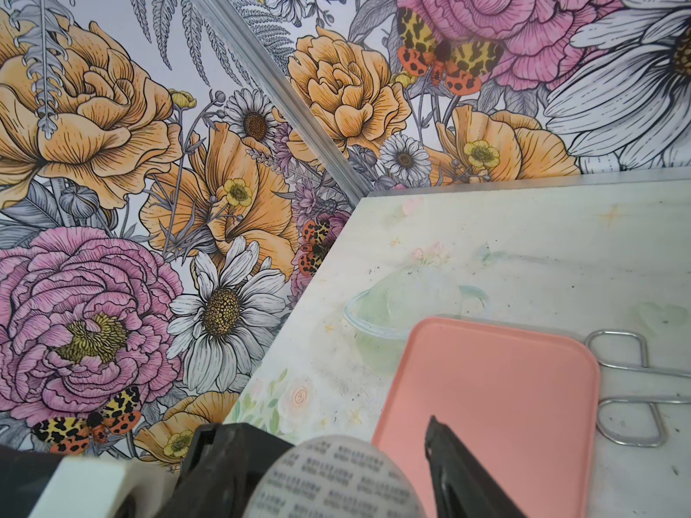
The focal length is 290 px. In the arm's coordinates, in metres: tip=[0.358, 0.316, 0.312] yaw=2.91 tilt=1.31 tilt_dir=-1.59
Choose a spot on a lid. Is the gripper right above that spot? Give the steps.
Lid: pixel (334, 485)
Spot straight below the gripper: (340, 436)
Error right in the image ≈ 0.002 m
Error up in the image ≈ -0.013 m
Image right, in the arm's axes = (cos(yaw), sin(yaw)) = (cos(2.91), sin(2.91)) = (-0.973, 0.230)
Image up, in the arm's axes = (-sin(yaw), cos(yaw)) = (-0.230, -0.973)
Move = error right × image right + error up × image up = 0.002 × (-0.973, 0.230) + (-0.013) × (-0.230, -0.973) = (0.001, 0.013) m
New position = tip + move = (0.358, 0.316) + (0.001, 0.013) = (0.359, 0.329) m
Distance to move = √(0.001² + 0.013²) = 0.013 m
Lined up (within 0.02 m)? 0.013 < 0.02, so yes
